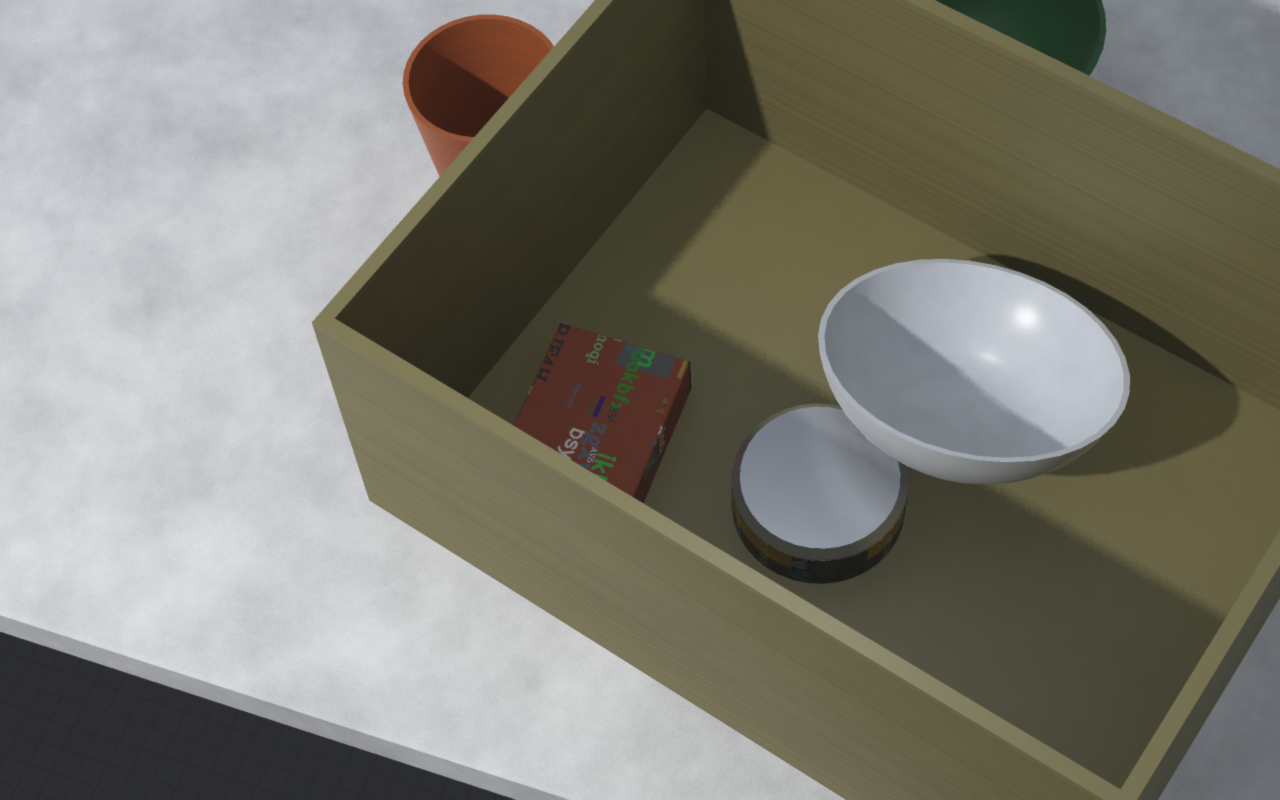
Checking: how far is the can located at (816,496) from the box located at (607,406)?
11.5 cm

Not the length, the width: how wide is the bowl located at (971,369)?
14.7 cm

